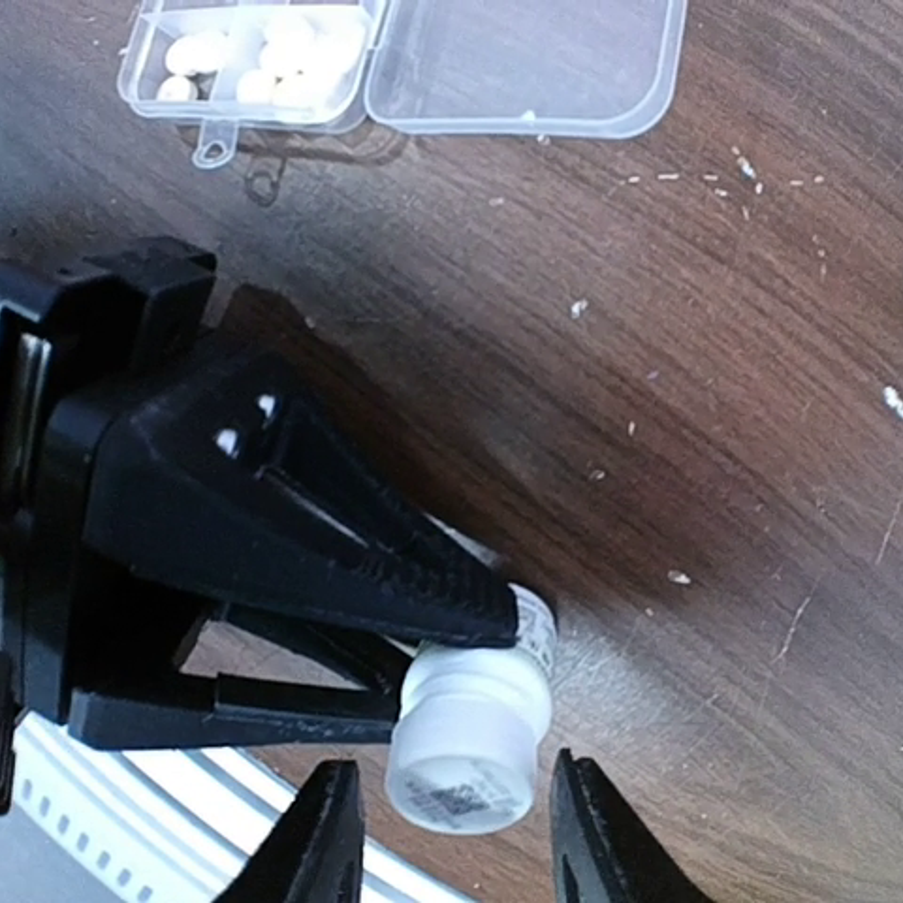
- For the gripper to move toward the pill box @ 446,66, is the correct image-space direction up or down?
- Up
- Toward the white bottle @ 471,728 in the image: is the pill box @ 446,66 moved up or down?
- Down
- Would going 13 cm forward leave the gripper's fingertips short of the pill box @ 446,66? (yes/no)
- No
